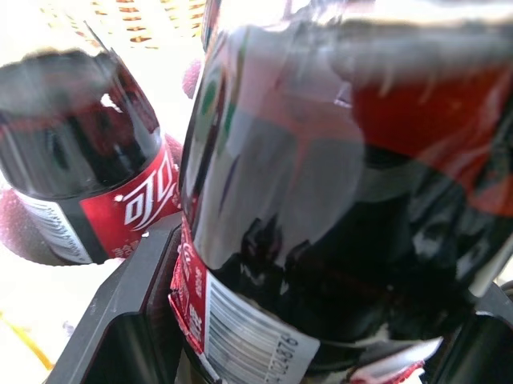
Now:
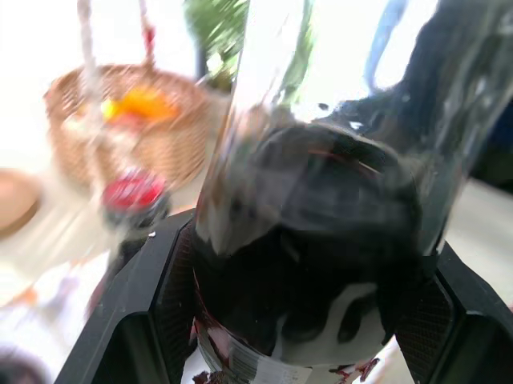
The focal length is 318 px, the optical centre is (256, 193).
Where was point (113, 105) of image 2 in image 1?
out of view
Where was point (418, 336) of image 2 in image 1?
on the gripper
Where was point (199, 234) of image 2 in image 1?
moved
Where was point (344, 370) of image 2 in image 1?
on the gripper
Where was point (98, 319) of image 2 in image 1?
on the gripper
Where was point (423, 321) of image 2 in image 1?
on the gripper
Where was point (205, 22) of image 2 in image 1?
out of view
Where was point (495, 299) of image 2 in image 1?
on the gripper
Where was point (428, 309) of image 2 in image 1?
on the gripper
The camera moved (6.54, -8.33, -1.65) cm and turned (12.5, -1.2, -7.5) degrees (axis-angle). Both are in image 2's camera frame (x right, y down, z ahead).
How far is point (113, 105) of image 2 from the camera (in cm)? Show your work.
Match in image 1: out of view, so can't triangulate
Estimated depth ≈ 45.0 cm
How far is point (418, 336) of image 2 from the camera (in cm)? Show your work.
Match in image 1: it moves with the camera, so can't triangulate
Estimated depth ≈ 7.0 cm
